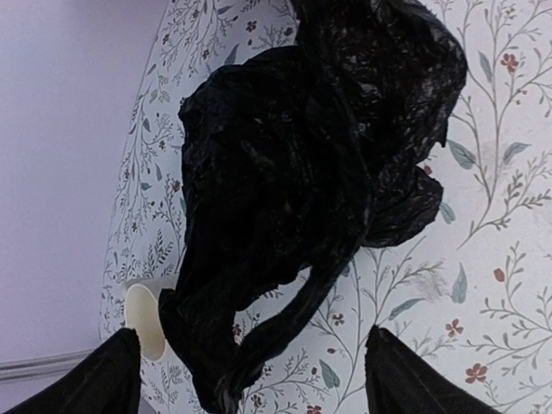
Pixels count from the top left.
fingers -> the trash bag located at <308, 137>: lateral, vertical, depth? Answer: Right: 3.2 cm, up: 3.6 cm and forward: 11.1 cm
Distance from the end of the fingers to the small cream cup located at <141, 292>, please. Answer: About 28.2 cm
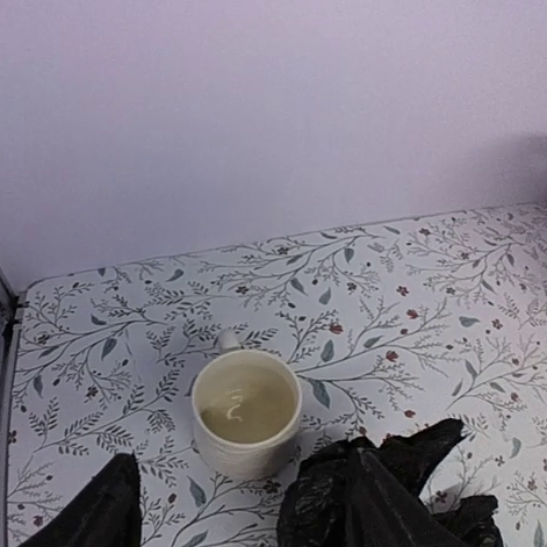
Distance from the end of the fingers to the small cream cup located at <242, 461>, please. Answer: About 22.8 cm
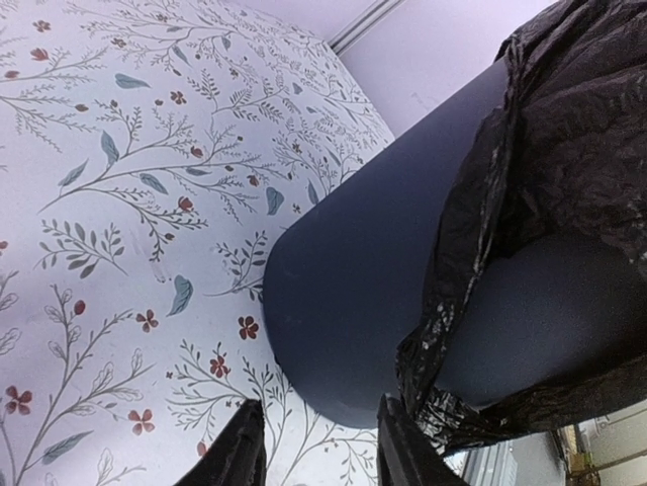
Distance from the end of the fingers to the trash bag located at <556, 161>, please. Answer: About 11.3 cm
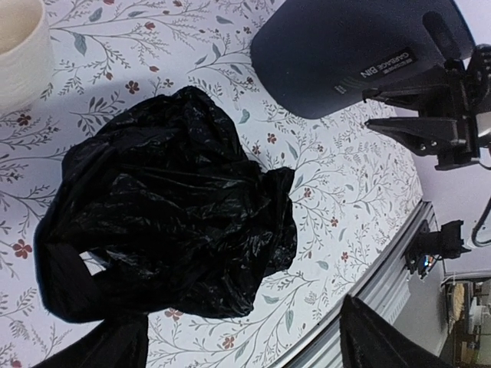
Distance from the end of the fingers to the trash bag located at <212, 203>, please. Answer: About 7.8 cm
